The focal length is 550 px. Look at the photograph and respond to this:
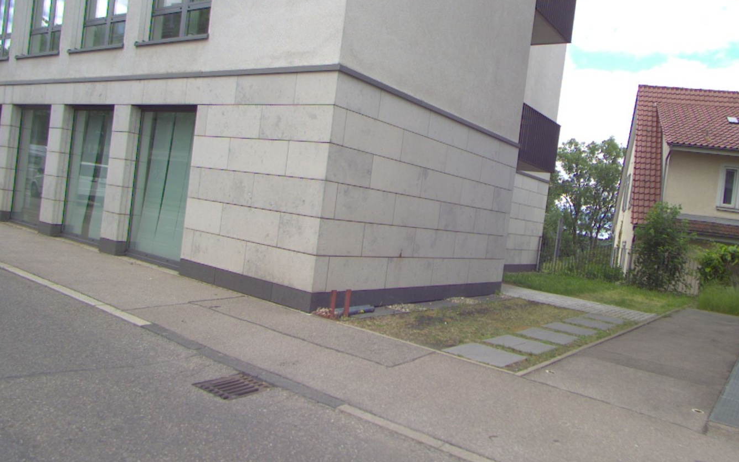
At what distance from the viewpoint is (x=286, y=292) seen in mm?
7965

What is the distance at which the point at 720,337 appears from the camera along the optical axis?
919cm

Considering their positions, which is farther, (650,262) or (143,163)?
(650,262)

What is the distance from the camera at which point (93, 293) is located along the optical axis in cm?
764

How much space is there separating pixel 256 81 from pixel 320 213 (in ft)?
8.01

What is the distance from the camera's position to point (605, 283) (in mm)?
17070

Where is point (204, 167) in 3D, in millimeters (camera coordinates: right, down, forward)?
(-2674, -1010, 9342)

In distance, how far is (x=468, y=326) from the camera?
7874 millimetres

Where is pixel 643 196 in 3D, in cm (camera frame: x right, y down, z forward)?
(1109, -132, 2100)

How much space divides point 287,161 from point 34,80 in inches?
349

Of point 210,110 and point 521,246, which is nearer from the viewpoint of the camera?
point 210,110

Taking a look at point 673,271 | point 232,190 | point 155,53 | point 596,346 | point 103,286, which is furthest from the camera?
point 673,271

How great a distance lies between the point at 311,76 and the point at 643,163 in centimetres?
1896

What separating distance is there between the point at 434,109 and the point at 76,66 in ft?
26.1

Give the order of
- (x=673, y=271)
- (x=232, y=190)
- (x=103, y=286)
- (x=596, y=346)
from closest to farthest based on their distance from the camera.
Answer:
(x=596, y=346) → (x=103, y=286) → (x=232, y=190) → (x=673, y=271)

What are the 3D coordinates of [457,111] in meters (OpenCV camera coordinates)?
(1.64, -2.12, 9.94)

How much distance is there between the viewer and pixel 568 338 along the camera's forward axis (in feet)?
25.4

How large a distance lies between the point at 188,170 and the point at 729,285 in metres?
15.5

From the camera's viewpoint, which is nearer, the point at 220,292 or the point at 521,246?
the point at 220,292

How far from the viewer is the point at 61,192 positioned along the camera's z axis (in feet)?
41.9

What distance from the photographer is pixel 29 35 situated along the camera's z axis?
1445 centimetres

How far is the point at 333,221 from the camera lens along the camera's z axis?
7774 mm

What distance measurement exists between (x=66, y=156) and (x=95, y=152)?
2.33 ft
